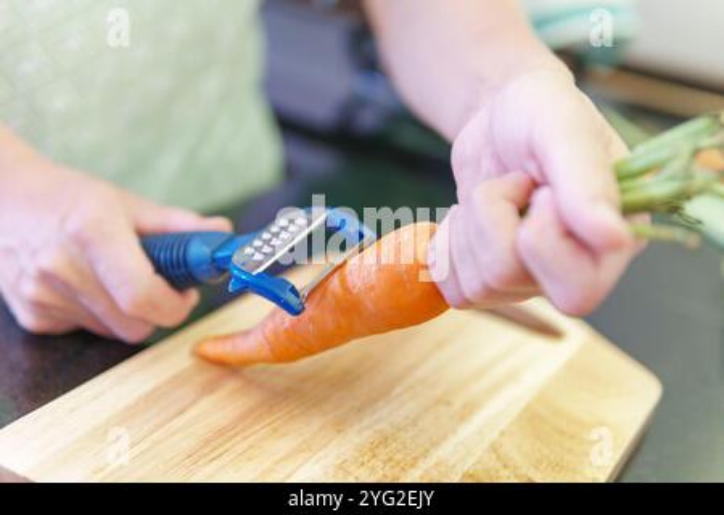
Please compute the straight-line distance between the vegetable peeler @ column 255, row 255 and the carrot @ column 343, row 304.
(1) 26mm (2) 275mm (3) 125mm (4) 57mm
4
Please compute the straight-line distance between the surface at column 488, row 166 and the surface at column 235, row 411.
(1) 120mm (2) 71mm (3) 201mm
3
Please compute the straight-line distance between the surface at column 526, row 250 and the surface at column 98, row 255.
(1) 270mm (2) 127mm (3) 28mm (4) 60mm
1
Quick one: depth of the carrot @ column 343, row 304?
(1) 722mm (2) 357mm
1
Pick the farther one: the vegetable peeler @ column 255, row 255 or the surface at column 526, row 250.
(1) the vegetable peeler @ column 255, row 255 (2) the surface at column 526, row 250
1
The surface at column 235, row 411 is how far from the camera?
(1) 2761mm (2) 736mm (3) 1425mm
2
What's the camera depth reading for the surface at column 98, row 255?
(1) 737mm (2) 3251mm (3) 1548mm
1
